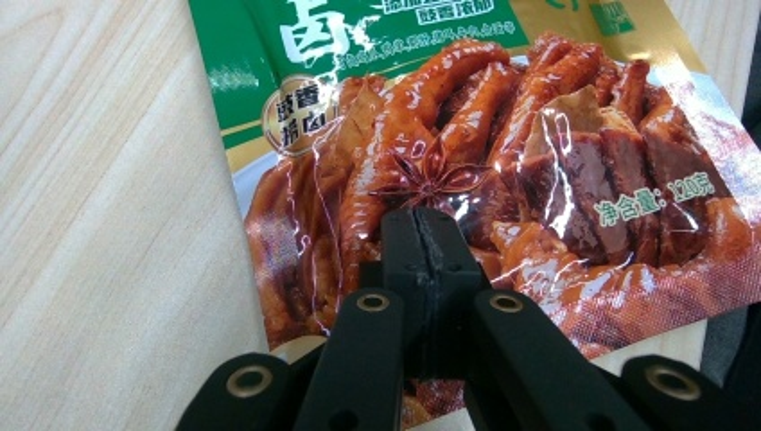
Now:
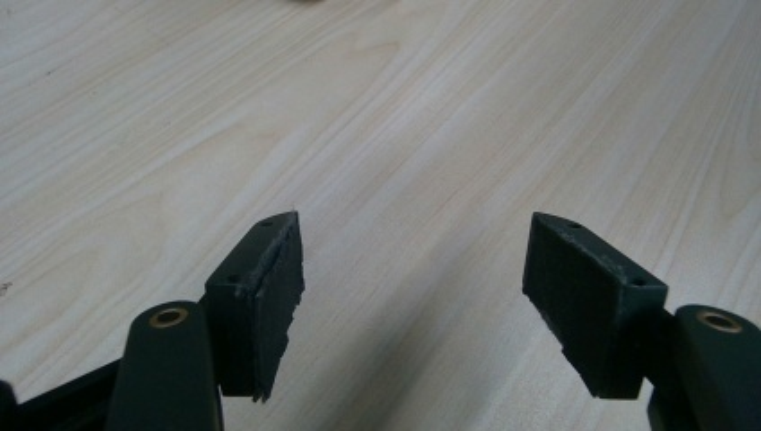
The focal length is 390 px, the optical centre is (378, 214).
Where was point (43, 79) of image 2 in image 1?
out of view
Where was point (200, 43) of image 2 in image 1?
out of view
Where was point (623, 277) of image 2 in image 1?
on the gripper
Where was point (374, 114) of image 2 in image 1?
[38, 138]
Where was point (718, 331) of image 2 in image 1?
on the gripper
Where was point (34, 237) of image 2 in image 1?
out of view
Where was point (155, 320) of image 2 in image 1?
on the gripper
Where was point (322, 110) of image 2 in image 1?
out of view
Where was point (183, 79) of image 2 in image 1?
out of view
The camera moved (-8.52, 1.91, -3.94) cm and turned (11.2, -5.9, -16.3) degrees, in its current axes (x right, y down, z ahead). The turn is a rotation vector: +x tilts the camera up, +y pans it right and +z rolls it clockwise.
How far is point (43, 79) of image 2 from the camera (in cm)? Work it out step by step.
In image 1: out of view, so can't triangulate
Depth: about 17.8 cm
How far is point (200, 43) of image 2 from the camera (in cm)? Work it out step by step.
In image 1: out of view, so can't triangulate
Depth: about 19.1 cm
